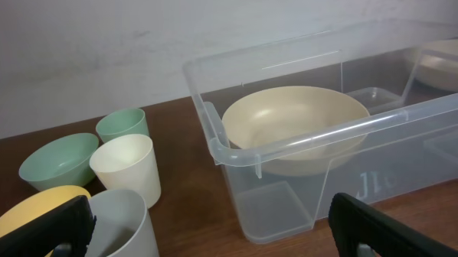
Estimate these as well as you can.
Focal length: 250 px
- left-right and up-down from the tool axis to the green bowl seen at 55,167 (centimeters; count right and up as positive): -27.8, -19.5
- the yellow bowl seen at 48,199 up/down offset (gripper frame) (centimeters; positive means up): -15.8
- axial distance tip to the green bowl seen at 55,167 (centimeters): 28.1
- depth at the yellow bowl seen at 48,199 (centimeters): 31.5
